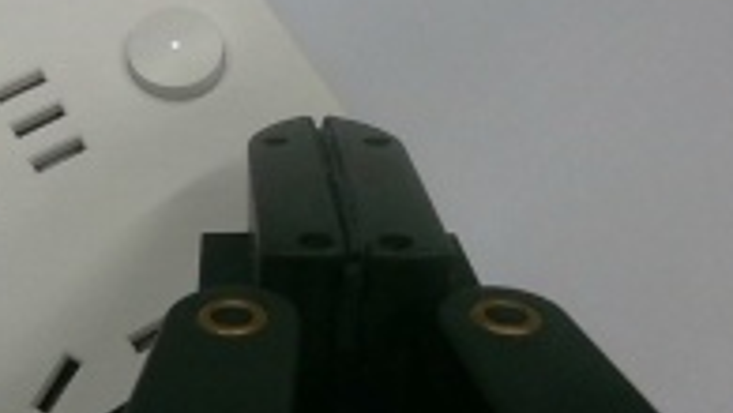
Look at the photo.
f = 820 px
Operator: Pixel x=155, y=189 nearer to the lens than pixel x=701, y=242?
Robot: Yes
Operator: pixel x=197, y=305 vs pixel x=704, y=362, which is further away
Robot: Farther: pixel x=704, y=362
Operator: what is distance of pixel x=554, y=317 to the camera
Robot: 3.1 in or so.
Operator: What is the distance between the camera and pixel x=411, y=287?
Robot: The camera is 3.2 in from pixel x=411, y=287.
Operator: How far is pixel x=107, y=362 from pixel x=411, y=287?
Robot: roughly 1.7 in
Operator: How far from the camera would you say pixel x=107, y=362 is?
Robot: I'd estimate 3.9 in.
